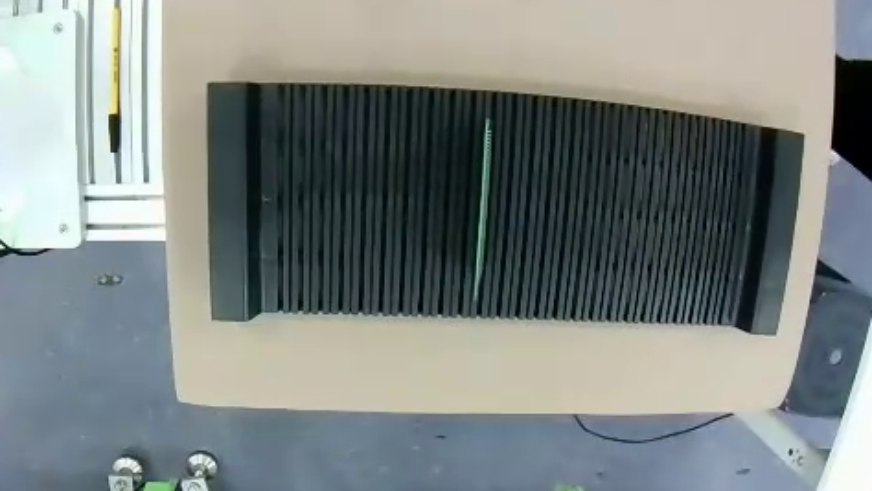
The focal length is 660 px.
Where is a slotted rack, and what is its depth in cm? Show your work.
Pixel: (319, 210)
Edge pixels: (501, 319), (506, 93)
Apparent size = √((506 − 501)² + (319 − 93)²) = 226 px
Real size ≈ 17.9 cm
Depth = focal length × real size ÷ apparent size = 660 × 17.9 ÷ 226 = 52.3 cm
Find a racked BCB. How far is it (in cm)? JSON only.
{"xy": [482, 217], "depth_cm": 49.7}
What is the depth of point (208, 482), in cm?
162.6
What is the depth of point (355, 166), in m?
0.484
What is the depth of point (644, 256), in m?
0.503
